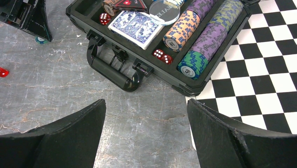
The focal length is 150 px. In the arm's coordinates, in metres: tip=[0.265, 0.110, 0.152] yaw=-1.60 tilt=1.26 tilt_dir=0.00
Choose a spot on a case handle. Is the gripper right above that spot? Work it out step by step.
Case handle: pixel (115, 71)
Spot straight below the gripper: (153, 120)
Offset right in the picture ≈ -0.072 m
Offset up in the picture ≈ 0.092 m
Picture right, in the arm's axes = (cos(yaw), sin(yaw)) = (cos(-1.60), sin(-1.60)) = (-0.029, -1.000)
Picture up, in the arm's axes = (-sin(yaw), cos(yaw)) = (1.000, -0.029)
Move = offset right · picture right + offset up · picture up = -0.072 · (-0.029, -1.000) + 0.092 · (1.000, -0.029) = (0.094, 0.069) m
New position = tip + move = (0.265, 0.110) + (0.094, 0.069) = (0.359, 0.179) m
Distance to move = √(0.094² + 0.069²) = 0.117 m
Lined up (within 0.02 m)? 0.117 ≥ 0.02, so no
